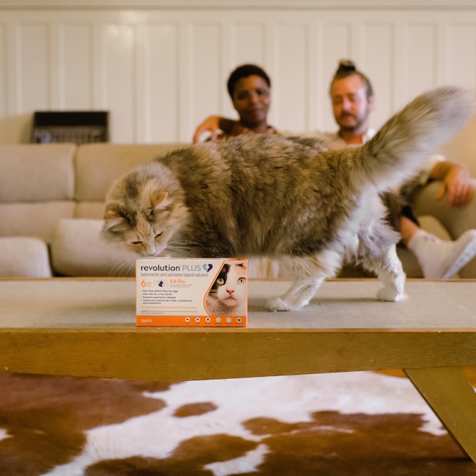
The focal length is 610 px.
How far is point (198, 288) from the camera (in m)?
1.022
